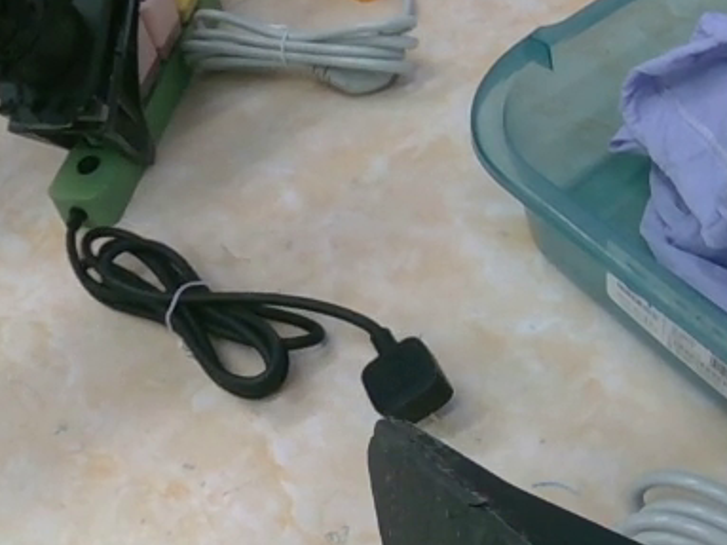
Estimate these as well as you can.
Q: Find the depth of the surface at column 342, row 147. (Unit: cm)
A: 55.6 centimetres
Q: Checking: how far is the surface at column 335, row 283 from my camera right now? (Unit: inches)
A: 19.0 inches
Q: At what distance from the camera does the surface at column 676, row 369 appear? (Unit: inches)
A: 16.5 inches
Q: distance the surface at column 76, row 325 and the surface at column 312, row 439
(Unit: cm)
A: 17.6 centimetres
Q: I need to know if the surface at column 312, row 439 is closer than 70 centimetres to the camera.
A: yes
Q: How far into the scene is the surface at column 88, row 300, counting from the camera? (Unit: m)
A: 0.501 metres
